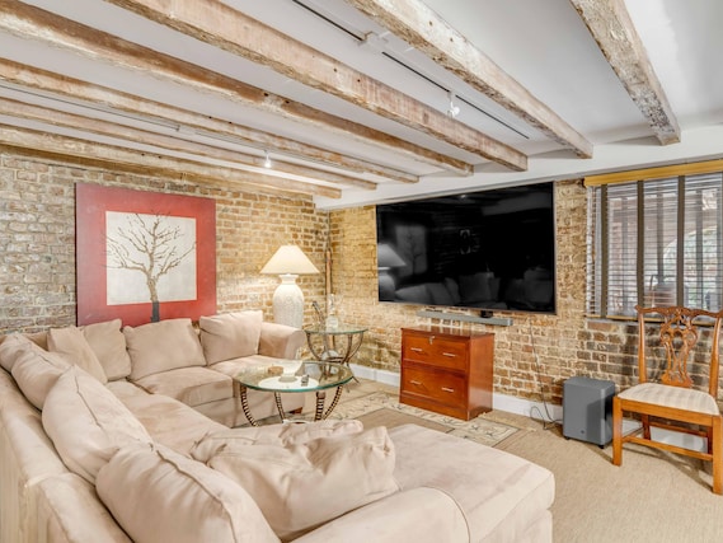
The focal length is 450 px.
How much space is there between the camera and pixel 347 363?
543 centimetres

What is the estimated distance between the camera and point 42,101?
2.55m

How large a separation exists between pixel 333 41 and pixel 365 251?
359 cm

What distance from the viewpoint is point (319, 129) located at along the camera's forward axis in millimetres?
2888

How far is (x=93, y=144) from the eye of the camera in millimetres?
3407

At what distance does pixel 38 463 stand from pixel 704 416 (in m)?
3.26

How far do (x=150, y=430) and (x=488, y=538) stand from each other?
1911 millimetres

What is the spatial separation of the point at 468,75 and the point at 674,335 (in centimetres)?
256

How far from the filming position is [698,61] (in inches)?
86.4

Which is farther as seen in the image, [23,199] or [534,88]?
[23,199]

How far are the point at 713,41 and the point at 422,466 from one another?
2.24 m

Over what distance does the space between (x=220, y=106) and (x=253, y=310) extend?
2740mm

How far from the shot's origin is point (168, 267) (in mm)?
4336

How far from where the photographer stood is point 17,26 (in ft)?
5.48

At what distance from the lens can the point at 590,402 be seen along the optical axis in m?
3.31

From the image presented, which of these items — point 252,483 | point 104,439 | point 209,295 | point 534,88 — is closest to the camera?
point 252,483

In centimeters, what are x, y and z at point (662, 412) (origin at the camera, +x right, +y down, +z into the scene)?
(187, 88, 280)

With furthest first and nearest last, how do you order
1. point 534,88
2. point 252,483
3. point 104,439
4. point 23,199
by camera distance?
1. point 23,199
2. point 534,88
3. point 104,439
4. point 252,483

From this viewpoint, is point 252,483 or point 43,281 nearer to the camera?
point 252,483

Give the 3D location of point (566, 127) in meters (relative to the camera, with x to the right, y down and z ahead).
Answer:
(1.39, -0.97, 3.06)

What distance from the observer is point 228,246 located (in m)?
4.82

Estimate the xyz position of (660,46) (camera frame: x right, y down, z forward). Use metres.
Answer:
(1.35, -1.02, 2.04)
